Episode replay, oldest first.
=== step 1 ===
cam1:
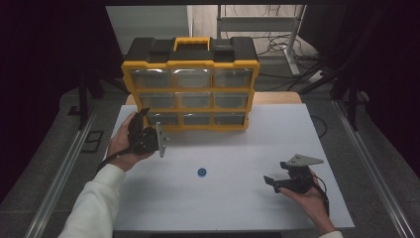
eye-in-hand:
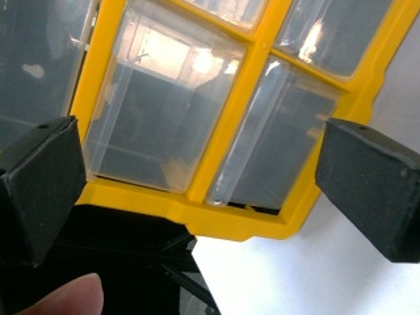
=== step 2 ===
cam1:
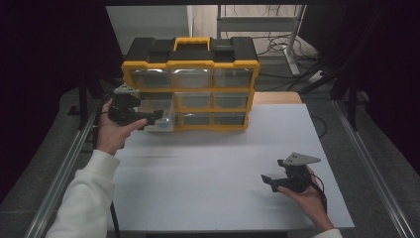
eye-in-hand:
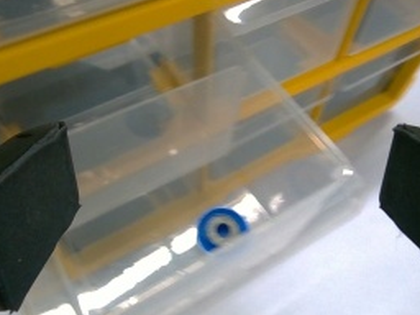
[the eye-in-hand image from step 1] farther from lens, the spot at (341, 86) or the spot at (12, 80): spot at (341, 86)
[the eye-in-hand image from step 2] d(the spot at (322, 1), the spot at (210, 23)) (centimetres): 7.6
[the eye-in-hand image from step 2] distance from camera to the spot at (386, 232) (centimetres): 32.8
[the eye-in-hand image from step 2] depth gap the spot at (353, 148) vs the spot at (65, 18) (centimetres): 24.6
